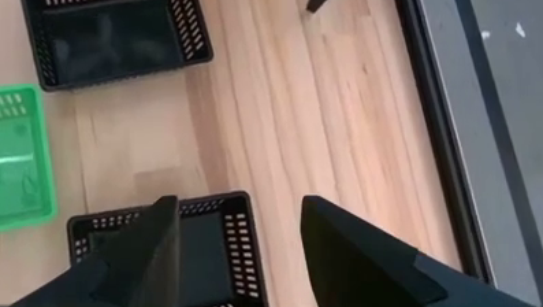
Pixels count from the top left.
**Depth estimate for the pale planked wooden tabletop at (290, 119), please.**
It's about 48.3 cm away.

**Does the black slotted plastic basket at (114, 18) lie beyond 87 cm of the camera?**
No.

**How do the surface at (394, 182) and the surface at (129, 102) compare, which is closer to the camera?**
The surface at (129, 102), I think.

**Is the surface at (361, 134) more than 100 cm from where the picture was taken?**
No.

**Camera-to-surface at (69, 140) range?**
It's roughly 39.1 cm from the lens.

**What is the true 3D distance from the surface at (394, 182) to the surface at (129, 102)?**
Best guess: 30.3 cm.

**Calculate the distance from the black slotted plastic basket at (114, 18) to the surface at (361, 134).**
Estimated: 29.5 cm.

